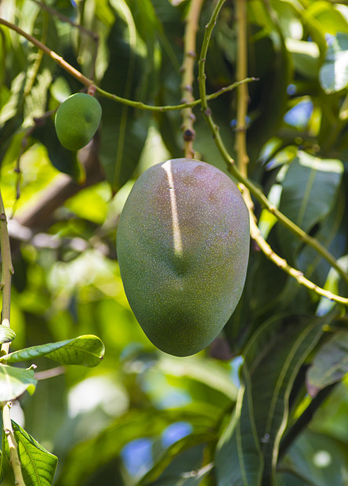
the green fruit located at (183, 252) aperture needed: 7.8 centimetres
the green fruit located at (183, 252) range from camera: 52.7 centimetres
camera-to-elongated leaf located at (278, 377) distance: 70.3 centimetres
